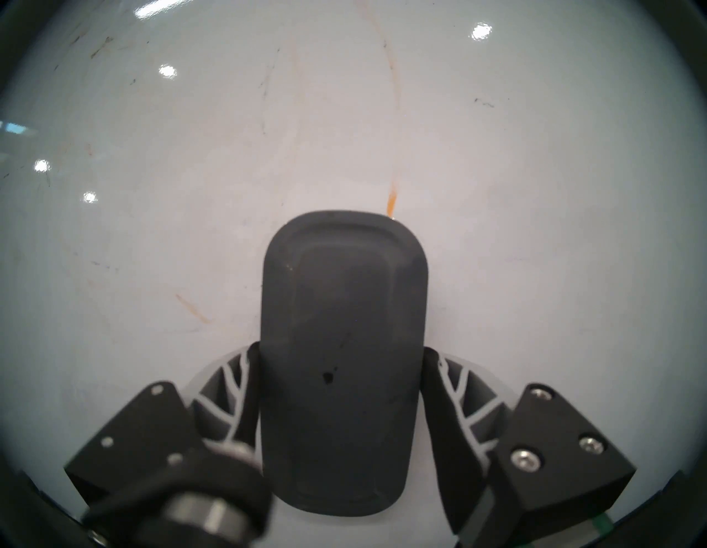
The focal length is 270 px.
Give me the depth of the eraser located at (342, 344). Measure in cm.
9.2 cm
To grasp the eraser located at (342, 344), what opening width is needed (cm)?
5.9 cm
